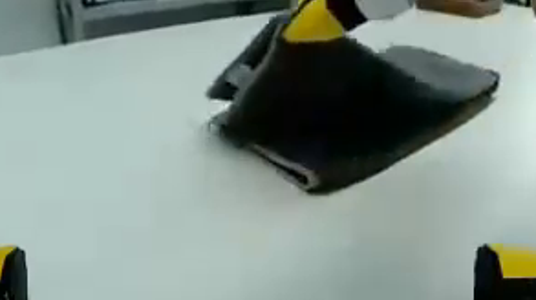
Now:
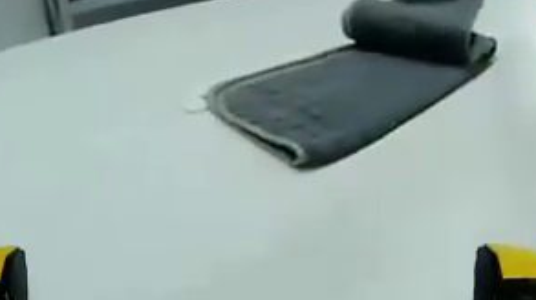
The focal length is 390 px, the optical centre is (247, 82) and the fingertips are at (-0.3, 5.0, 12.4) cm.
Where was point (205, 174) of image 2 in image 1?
[218, 193]
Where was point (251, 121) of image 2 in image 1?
[263, 143]
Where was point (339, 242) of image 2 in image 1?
[346, 264]
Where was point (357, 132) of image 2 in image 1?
[367, 160]
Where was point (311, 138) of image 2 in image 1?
[322, 163]
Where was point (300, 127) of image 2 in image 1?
[312, 152]
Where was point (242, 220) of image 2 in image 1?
[253, 239]
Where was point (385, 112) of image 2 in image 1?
[395, 141]
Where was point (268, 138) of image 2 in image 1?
[278, 161]
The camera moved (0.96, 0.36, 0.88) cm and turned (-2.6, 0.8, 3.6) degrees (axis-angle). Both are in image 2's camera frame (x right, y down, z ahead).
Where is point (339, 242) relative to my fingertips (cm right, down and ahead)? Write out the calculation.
Match in image 1: (346, 264)
Lens distortion: too large to triangulate
Depth by eye ≈ 19.7 cm
Right of the camera ≈ 5.0 cm
Down from the camera ≈ 8.8 cm
From the fingertips = (right, down, depth) - fingertips = (5.0, 8.8, 19.7) - (-0.3, 5.0, 12.4) = (5.3, 3.8, 7.3) cm
Is that point where the fingertips would close? no
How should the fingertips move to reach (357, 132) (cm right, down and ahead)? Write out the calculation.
Match in image 1: (367, 160)
Lens distortion: small
Corrected for the turn = (367, 160) rotated by (2.6, -0.8, -3.6) degrees = (364, 134)
Parallax in x = 364 - 357 = 7 px, too small to triangulate
Depth by eye ≈ 29.2 cm
Right of the camera ≈ 8.5 cm
Down from the camera ≈ 3.9 cm
From the fingertips = (right, down, depth) - fingertips = (8.5, 3.9, 29.2) - (-0.3, 5.0, 12.4) = (8.8, -1.1, 16.8) cm
Is that point where the fingertips would close? no
